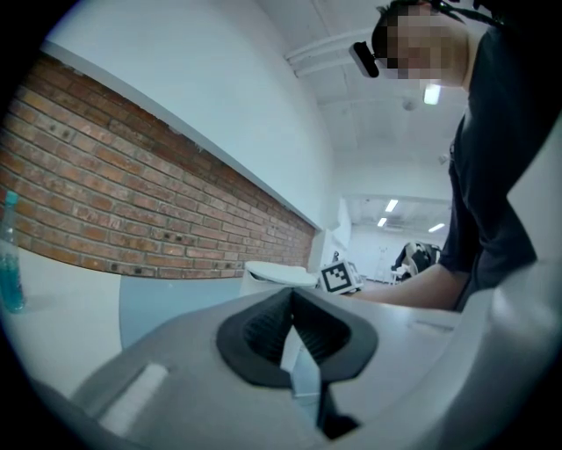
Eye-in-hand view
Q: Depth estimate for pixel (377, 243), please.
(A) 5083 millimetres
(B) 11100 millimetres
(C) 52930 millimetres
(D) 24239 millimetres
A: A
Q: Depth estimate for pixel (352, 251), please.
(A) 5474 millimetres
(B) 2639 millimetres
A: A
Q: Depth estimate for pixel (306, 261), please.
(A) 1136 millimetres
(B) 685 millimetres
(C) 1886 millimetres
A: C
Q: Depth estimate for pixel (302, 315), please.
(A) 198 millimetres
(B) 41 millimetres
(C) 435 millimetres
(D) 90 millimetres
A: D
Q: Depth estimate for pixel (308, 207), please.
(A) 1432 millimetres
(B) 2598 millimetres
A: A
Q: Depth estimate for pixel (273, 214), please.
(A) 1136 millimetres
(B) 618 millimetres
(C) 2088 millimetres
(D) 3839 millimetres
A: A
